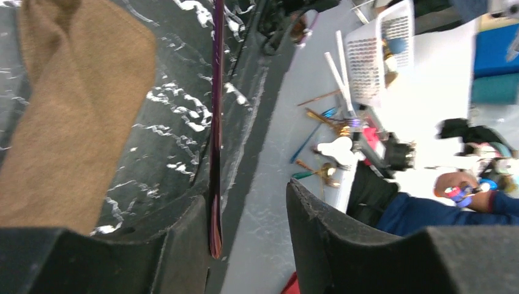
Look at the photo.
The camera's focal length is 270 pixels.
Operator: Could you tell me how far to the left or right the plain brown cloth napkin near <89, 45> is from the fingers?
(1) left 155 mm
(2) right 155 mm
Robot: 1
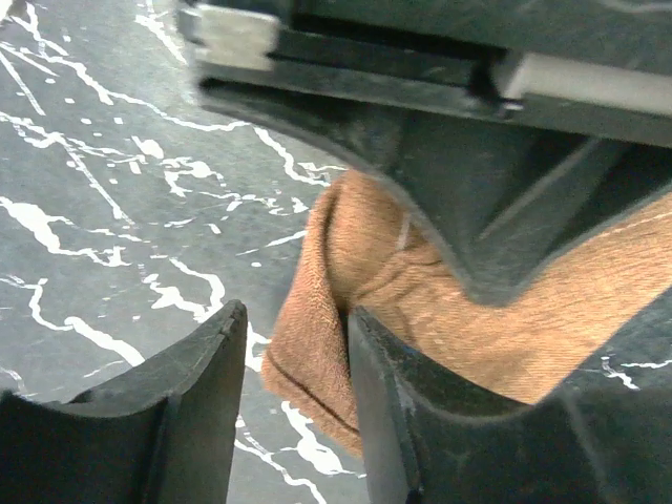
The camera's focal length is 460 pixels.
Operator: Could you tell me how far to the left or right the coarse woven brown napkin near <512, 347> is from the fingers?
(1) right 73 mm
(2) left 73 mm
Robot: 1
